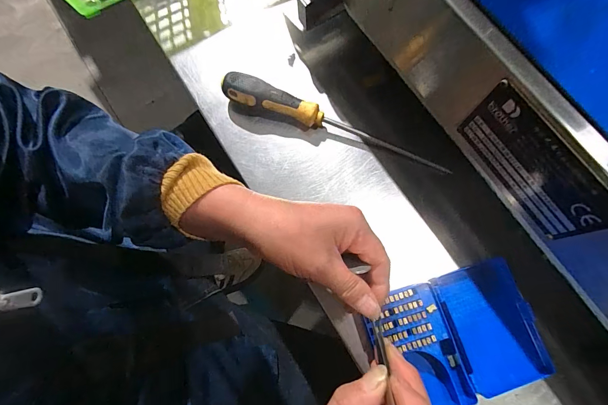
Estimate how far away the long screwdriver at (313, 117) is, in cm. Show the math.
Opposite edges: (224, 77), (450, 175)
True size parallel to the image plane ≈ 25.8 cm
Size in pixels = √((450 - 224)² + (175 - 77)²) = 246 px
Focal length ≈ 320 px
Depth = focal length · true size / size in pixels = 320 · 25.8 / 246 = 33.6 cm
